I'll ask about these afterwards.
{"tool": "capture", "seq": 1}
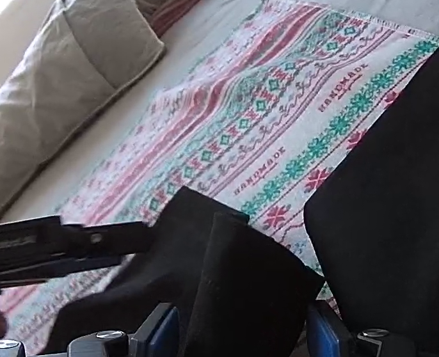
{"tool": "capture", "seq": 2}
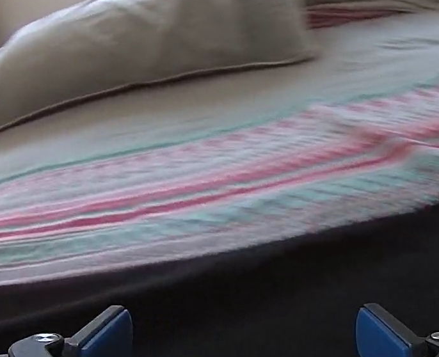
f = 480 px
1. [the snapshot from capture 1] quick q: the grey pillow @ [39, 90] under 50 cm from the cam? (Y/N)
N.
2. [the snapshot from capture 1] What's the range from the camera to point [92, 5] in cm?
The depth is 77.0 cm.
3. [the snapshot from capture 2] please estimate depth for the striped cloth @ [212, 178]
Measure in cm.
I'd estimate 44.3 cm.
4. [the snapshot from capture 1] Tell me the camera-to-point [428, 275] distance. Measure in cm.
13.0 cm or so.
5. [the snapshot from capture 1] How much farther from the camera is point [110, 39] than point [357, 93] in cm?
Close to 46.1 cm.
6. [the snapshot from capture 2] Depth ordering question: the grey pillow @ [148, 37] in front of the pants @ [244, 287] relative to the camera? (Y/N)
N.
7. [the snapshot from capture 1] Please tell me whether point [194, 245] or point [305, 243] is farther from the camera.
That's point [194, 245].
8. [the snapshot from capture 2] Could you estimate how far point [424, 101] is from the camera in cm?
Approximately 47.2 cm.
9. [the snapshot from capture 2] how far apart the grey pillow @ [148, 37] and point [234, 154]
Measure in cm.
About 33.8 cm, straight-line.
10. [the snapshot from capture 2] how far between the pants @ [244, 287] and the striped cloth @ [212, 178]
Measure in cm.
Roughly 16.0 cm in a straight line.
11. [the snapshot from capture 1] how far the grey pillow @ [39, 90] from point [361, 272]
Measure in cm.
Best guess: 69.3 cm.
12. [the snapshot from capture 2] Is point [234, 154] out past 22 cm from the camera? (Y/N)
Y.
